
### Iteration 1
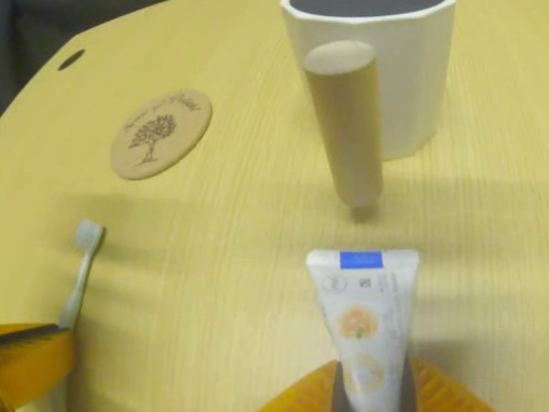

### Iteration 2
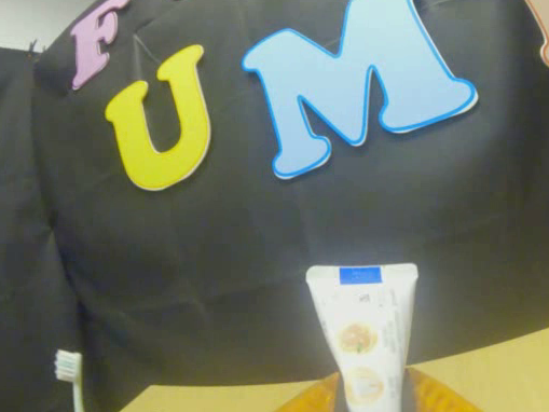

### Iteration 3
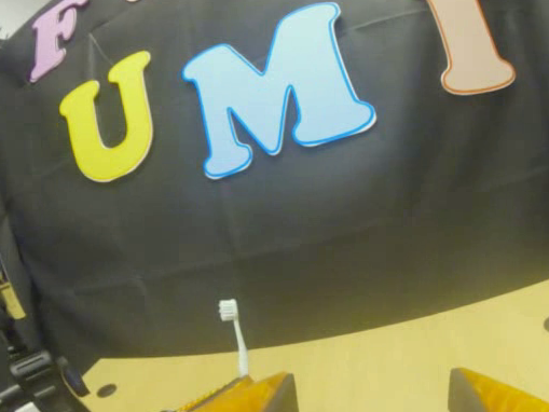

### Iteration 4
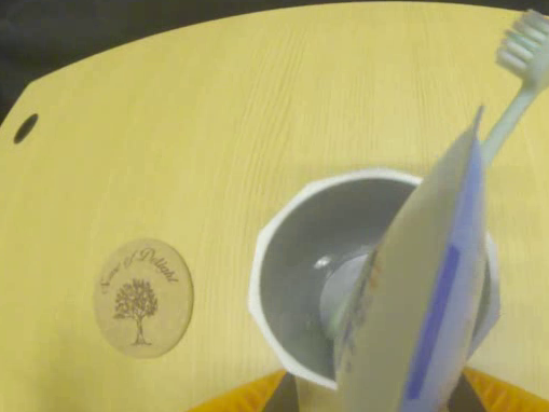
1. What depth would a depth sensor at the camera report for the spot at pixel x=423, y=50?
~26.0 centimeters
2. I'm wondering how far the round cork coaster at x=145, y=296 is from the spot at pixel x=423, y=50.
~31.6 centimeters
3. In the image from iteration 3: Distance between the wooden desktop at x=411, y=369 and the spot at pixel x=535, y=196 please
~42.3 centimeters
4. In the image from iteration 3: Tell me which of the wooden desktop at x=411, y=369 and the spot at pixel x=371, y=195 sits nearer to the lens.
the wooden desktop at x=411, y=369
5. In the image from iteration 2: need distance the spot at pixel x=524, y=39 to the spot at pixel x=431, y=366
~59.8 centimeters
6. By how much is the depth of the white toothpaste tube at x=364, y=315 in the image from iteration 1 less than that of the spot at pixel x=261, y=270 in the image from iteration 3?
56.4 centimeters
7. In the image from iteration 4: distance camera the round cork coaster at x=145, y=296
~22.1 centimeters
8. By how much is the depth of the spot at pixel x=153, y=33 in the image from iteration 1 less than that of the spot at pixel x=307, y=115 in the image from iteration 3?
24.1 centimeters
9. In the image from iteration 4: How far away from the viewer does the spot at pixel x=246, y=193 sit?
~23.7 centimeters
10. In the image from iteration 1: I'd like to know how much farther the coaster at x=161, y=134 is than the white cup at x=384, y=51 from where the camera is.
~13.0 centimeters
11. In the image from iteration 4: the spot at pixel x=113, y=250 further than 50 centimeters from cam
no
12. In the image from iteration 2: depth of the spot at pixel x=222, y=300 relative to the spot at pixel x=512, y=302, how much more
~26.7 centimeters
